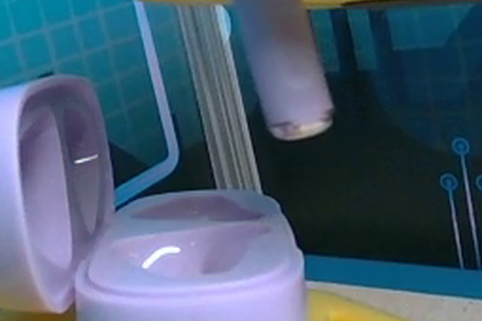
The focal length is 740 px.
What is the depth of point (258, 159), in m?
0.888
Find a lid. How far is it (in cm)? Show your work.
Pixel: (4, 193)
Endpoints: (6, 89), (6, 306)
Span in the image = 306 - 89 = 217 px
Actual span ≈ 2.0 cm
Depth = focal length * actual span / span in the image = 740 * 2.0 / 217 = 6.8 cm
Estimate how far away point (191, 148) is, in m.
0.858
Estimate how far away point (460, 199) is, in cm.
75.3
